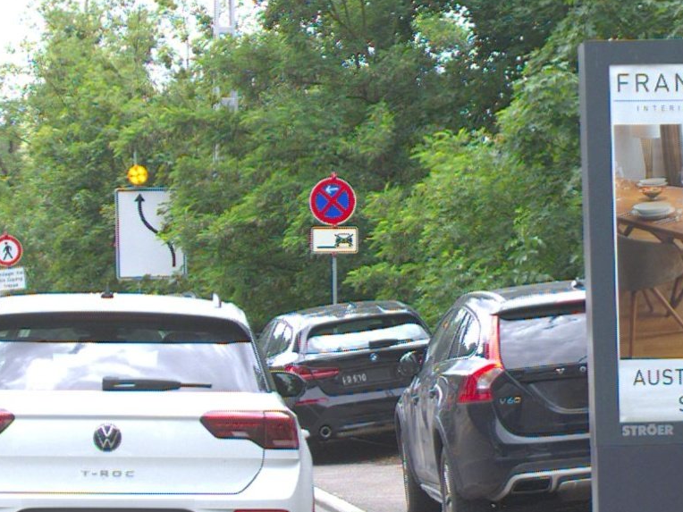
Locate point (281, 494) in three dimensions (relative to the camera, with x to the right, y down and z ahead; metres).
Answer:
(-0.24, 0.94, 12.14)

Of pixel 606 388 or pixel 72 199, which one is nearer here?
pixel 606 388

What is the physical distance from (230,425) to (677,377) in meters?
3.28

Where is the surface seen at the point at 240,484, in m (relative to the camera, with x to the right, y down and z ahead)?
(-0.40, 0.90, 12.09)

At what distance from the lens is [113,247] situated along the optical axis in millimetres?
61635

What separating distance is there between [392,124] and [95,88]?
19246 mm

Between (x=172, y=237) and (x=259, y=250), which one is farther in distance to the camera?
(x=172, y=237)

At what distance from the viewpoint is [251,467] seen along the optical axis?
12.1 meters

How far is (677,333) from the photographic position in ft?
48.1

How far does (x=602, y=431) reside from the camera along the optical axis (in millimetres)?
17455

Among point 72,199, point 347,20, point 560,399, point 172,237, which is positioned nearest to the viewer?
point 560,399

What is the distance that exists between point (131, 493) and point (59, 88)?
57086 mm

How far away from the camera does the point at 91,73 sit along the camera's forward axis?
217ft

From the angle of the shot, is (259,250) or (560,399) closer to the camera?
(560,399)

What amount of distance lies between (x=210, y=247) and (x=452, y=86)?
1064 centimetres

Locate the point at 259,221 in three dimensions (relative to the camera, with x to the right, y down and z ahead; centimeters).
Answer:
(-119, -51, 4472)

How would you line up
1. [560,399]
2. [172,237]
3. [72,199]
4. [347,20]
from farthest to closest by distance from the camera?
1. [72,199]
2. [172,237]
3. [347,20]
4. [560,399]

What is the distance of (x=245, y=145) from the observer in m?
51.3

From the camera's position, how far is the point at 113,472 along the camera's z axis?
39.4 ft

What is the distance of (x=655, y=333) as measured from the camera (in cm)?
1463

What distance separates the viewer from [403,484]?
24.1 m

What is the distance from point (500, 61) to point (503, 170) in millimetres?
15321

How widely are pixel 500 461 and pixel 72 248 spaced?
174 ft
